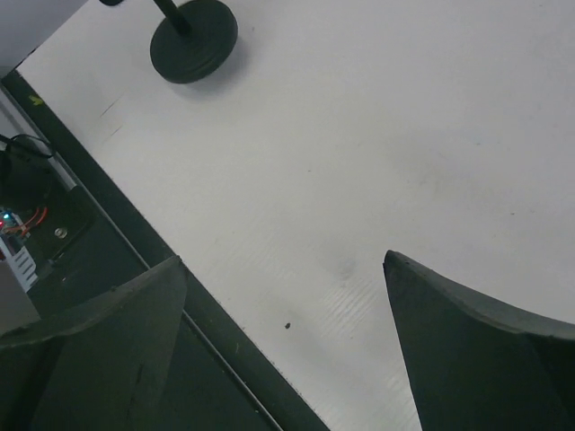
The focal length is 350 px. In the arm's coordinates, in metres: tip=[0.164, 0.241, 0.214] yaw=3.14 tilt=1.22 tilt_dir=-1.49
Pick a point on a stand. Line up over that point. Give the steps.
Stand: pixel (193, 40)
Going straight down, the gripper lands at: (335, 304)
Error right in the image ≈ -0.146 m
Error up in the image ≈ 0.301 m
Image right, in the arm's axes = (cos(yaw), sin(yaw)) = (cos(3.14), sin(3.14)) = (-1.000, 0.002)
Image up, in the arm's axes = (-sin(yaw), cos(yaw)) = (-0.002, -1.000)
Move = error right · image right + error up · image up = -0.146 · (-1.000, 0.002) + 0.301 · (-0.002, -1.000) = (0.145, -0.301) m
Target = tip + move = (0.164, 0.241) + (0.145, -0.301) = (0.309, -0.060) m
Distance to move = √(0.145² + (-0.301)²) = 0.334 m
Lined up to begin with (within 0.02 m)? 0.334 ≥ 0.02, so no
